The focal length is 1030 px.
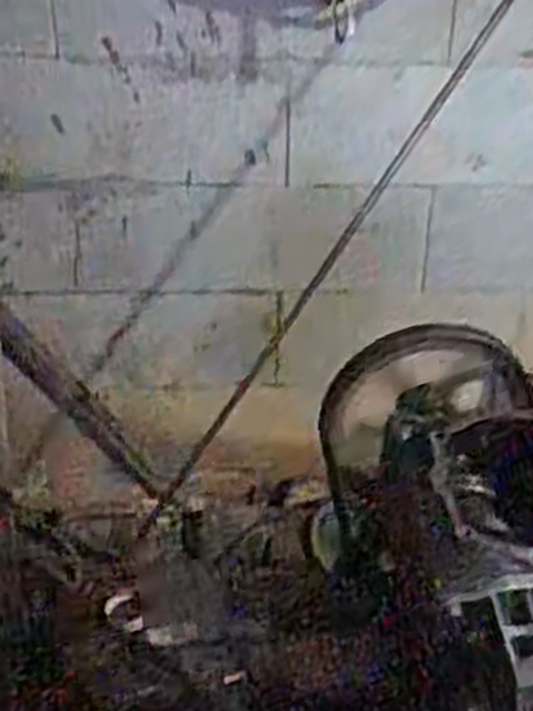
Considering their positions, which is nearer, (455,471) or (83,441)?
(455,471)

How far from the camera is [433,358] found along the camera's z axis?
100.6 cm

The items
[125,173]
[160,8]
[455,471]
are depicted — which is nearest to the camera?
[455,471]

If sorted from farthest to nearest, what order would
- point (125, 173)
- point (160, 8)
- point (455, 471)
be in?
point (125, 173)
point (160, 8)
point (455, 471)

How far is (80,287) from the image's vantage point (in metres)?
1.73

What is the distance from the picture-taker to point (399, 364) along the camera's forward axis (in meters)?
1.01

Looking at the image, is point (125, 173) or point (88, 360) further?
point (88, 360)

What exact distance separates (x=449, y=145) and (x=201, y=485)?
0.76m

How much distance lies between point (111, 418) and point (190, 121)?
55.4 cm

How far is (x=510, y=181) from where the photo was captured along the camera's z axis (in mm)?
1607

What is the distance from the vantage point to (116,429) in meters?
1.79

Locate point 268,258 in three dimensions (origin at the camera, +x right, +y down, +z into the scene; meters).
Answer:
(0.005, -0.158, 1.708)

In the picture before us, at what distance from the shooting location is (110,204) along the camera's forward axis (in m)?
1.62

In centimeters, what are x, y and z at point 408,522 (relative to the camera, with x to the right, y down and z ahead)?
(13.5, 15.8, 96.2)

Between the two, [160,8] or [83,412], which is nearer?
[160,8]

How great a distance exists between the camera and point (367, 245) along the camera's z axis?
1.64 m

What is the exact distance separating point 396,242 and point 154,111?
1.391 feet

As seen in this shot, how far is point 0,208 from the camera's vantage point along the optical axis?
1.61 metres

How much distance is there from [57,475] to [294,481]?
0.42m

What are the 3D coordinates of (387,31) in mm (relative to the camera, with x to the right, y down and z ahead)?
(164, -435, 1410)

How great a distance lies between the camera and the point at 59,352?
1.77 m

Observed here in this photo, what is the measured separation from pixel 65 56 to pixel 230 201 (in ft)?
1.05

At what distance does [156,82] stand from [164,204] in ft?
0.71
